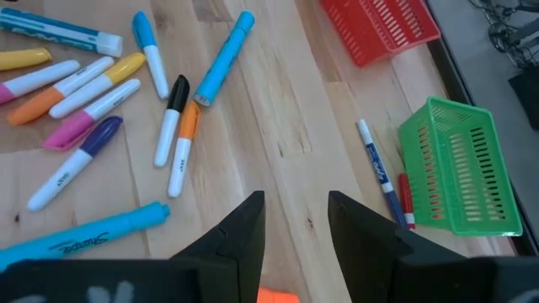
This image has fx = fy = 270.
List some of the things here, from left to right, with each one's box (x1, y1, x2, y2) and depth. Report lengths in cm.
- light blue marker: [0, 201, 170, 272]; 18.0 cm
- light blue marker: [0, 7, 123, 57]; 21.6 cm
- yellow marker: [0, 48, 51, 71]; 20.6 cm
- pink marker: [0, 60, 80, 104]; 20.0 cm
- orange marker: [8, 56, 114, 125]; 20.4 cm
- purple marker: [27, 116, 123, 211]; 21.4 cm
- pink marker: [43, 79, 141, 151]; 20.9 cm
- yellow marker: [49, 53, 146, 119]; 23.8 cm
- black marker: [154, 75, 189, 167]; 24.6 cm
- orange marker: [168, 101, 200, 198]; 24.6 cm
- light blue marker: [194, 11, 255, 106]; 25.1 cm
- red plastic basket: [321, 0, 440, 66]; 31.2 cm
- green plastic basket: [398, 97, 522, 236]; 36.7 cm
- red marker: [398, 173, 415, 229]; 32.4 cm

